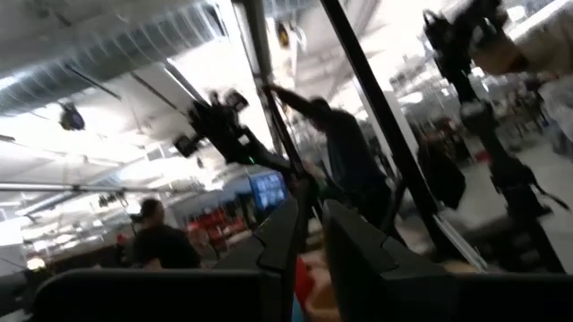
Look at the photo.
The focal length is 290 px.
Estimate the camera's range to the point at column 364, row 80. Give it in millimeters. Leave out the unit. 751
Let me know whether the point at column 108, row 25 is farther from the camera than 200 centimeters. Yes.
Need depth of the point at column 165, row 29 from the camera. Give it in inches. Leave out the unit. 107.6
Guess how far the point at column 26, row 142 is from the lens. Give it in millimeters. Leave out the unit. 4039
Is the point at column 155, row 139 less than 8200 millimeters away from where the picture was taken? Yes.
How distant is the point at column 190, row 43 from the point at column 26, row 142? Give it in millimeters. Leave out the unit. 3057
